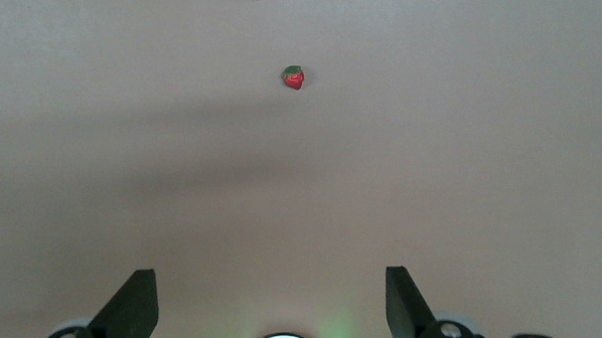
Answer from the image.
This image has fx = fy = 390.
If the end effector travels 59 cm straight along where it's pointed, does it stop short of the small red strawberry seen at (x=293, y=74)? No.
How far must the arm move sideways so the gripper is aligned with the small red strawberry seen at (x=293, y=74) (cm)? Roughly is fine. Something like 1 cm to the right.
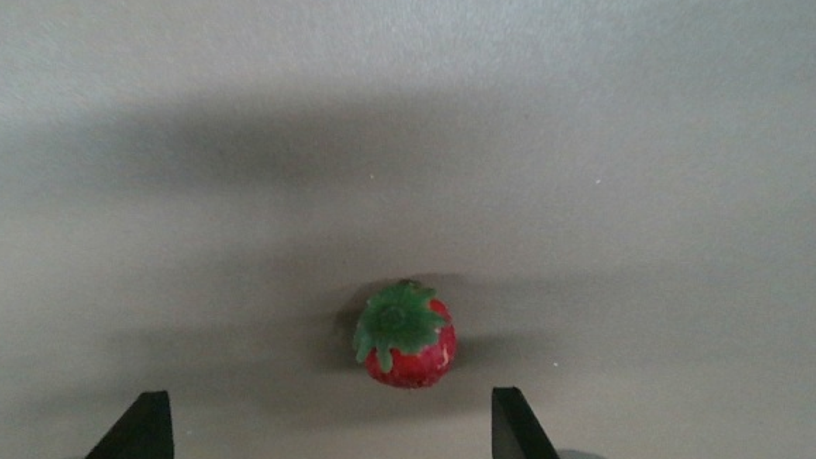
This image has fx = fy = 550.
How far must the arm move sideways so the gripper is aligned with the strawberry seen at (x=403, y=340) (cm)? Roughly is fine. Something like 2 cm to the right.
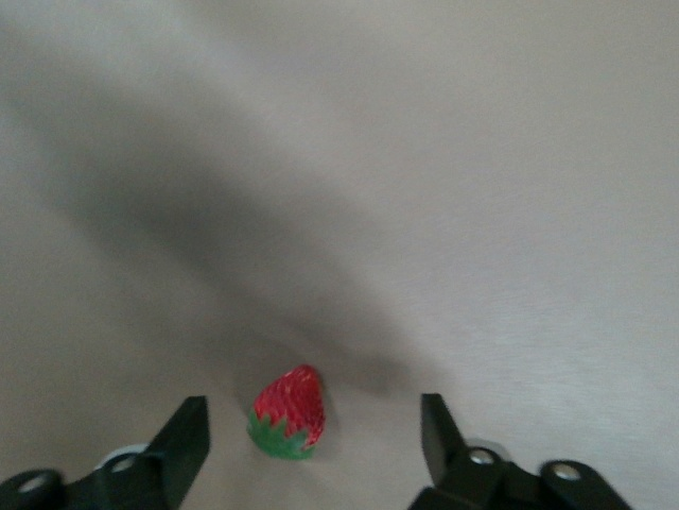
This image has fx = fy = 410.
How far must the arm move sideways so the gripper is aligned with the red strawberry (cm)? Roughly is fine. Something like 1 cm to the left.
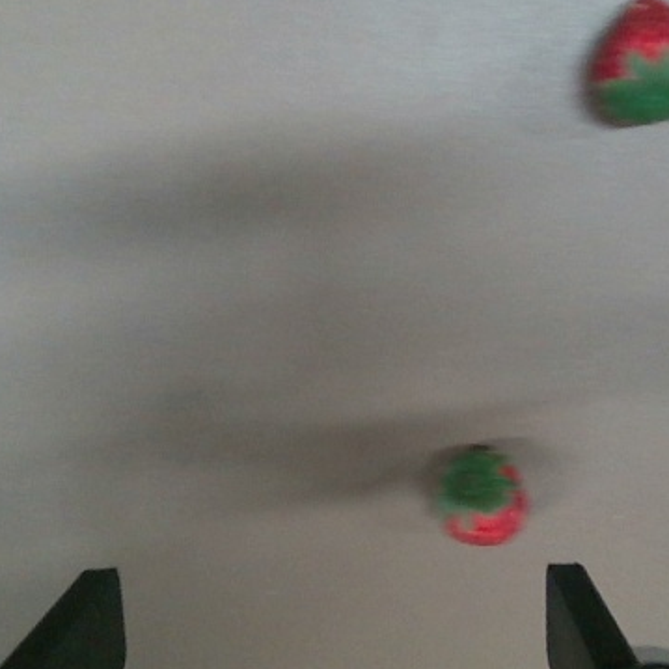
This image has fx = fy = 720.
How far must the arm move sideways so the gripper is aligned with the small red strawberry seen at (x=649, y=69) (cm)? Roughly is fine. Something like 8 cm to the right.
